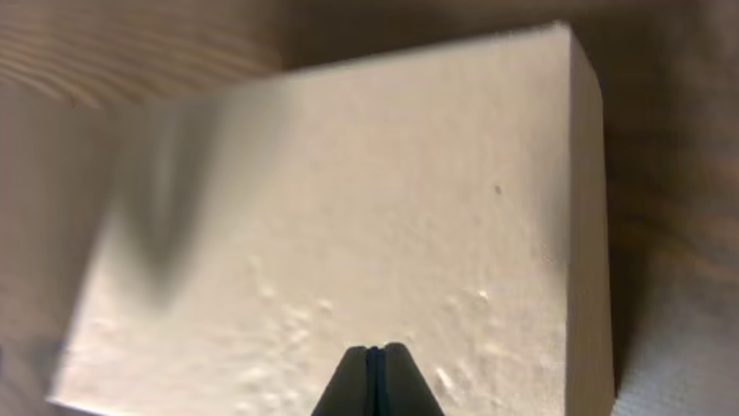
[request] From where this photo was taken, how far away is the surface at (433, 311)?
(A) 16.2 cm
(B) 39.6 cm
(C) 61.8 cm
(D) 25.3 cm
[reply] (A)
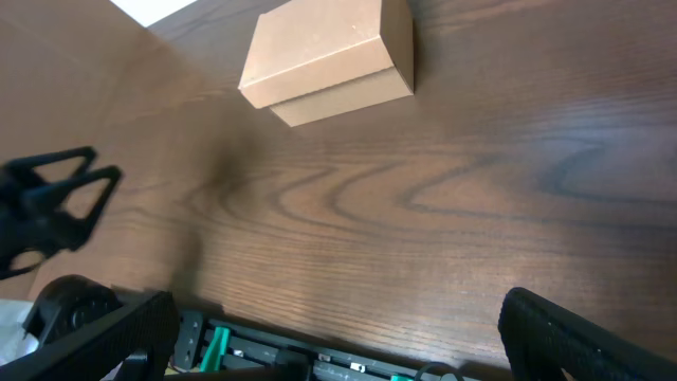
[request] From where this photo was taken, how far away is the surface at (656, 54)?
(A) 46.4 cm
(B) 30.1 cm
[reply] (B)
